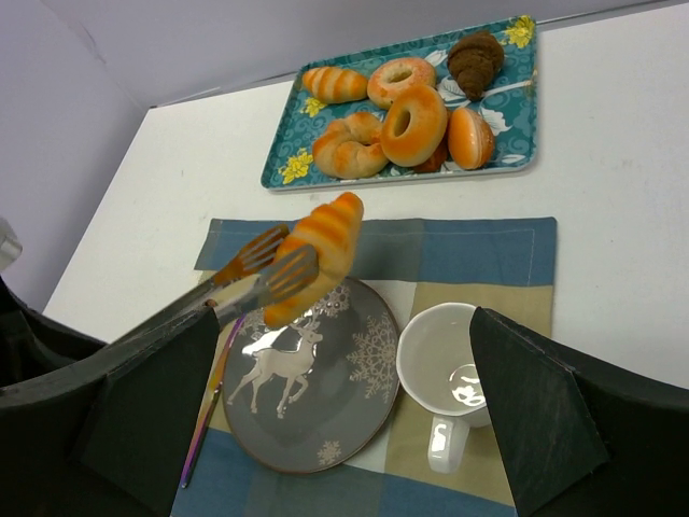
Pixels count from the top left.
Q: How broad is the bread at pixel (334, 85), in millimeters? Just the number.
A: 53
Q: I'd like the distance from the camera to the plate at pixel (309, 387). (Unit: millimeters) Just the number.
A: 452
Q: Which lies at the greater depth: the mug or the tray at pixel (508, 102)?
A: tray
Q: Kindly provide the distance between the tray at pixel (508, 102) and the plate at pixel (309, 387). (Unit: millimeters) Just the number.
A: 421
